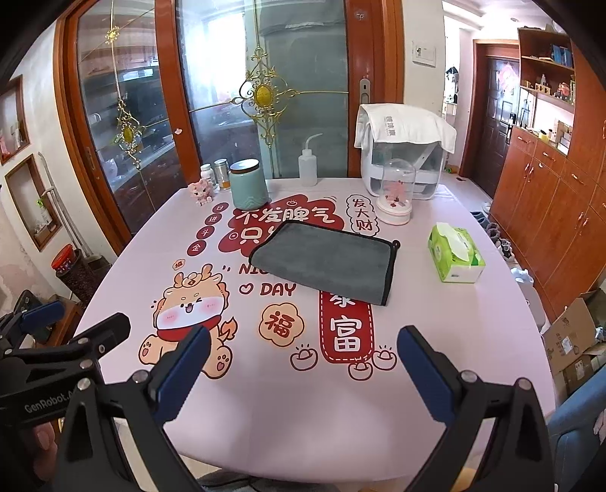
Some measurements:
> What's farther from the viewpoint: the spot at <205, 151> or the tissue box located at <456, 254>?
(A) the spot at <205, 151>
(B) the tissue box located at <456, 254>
A
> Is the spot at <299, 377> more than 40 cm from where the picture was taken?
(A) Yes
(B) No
B
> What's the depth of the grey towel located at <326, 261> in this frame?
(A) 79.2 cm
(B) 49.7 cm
B
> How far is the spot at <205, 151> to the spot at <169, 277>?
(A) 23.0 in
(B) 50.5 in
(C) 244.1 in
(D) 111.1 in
A
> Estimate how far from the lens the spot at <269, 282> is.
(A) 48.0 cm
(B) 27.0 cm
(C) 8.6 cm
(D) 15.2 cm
A
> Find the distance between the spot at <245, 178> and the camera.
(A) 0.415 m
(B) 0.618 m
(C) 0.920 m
B
